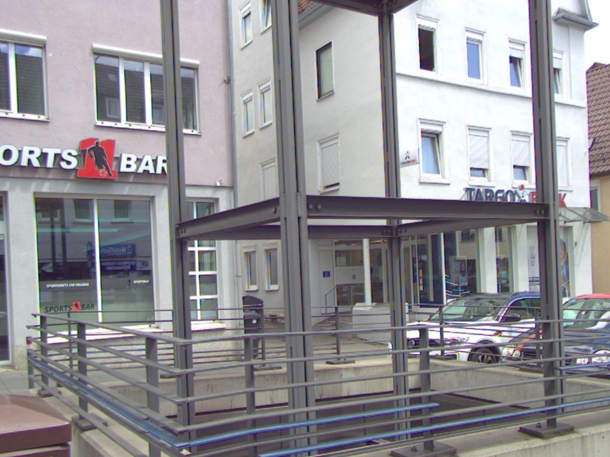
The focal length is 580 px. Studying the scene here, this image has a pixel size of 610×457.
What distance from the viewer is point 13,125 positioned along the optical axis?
10.9 metres

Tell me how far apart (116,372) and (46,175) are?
403 centimetres

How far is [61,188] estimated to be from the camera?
37.1ft

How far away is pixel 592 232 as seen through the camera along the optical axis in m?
25.6

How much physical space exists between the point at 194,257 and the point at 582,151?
1487cm

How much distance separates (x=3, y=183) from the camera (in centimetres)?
1070

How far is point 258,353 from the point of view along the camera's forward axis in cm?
595

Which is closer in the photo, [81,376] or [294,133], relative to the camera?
[294,133]

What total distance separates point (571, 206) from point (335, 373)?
17.8 metres

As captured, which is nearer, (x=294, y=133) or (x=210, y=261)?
(x=294, y=133)

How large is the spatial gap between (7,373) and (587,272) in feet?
76.6

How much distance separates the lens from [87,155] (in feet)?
37.8

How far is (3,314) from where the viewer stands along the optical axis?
10740mm

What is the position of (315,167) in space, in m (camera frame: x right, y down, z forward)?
(0.27, -1.89, 19.28)

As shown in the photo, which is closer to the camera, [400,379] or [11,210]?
[400,379]

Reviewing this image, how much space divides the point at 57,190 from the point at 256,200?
30.3ft

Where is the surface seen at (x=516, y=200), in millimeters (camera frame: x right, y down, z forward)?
(1556, -195, 4505)

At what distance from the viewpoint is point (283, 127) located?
332cm

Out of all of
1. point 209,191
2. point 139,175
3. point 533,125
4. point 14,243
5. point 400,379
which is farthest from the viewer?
point 209,191

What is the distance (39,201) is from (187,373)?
236 inches

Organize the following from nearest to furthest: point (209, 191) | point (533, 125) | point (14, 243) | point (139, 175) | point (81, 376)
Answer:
point (533, 125), point (81, 376), point (14, 243), point (139, 175), point (209, 191)

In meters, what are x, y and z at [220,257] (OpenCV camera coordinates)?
(-1.95, 0.64, 13.28)

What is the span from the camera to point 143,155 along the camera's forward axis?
12.2 meters
